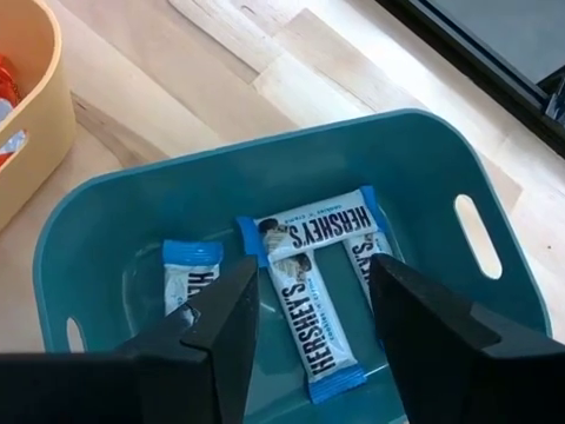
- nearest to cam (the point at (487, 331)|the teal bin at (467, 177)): The point at (487, 331).
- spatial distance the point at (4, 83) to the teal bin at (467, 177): 10.3 inches.
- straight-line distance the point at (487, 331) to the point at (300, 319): 6.5 inches.
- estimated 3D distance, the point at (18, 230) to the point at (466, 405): 9.2 inches.
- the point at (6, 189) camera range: 7.2 inches.
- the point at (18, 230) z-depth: 8.4 inches.
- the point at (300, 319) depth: 8.7 inches.
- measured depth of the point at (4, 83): 8.5 inches.
